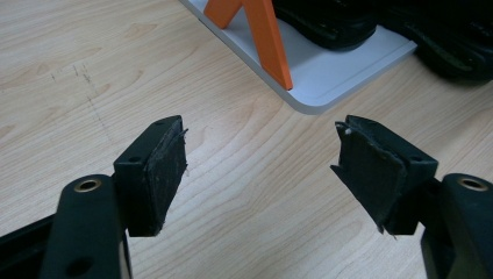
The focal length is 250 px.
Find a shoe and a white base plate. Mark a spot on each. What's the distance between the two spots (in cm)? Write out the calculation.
Shoe: pixel (336, 22), depth ≈ 24.6 cm
White base plate: pixel (329, 72), depth ≈ 24.6 cm
Offset in the image plane ≈ 5.0 cm
Depth offset = 24.6 - 24.6 = 0.0 cm
Distance = sqrt(offset in the image plane^2 + depth offset^2) = sqrt(5.0^2 + 0.0^2) = 5.0 cm
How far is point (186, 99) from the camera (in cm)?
23.4
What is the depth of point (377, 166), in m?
0.08
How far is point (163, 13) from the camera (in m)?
0.31
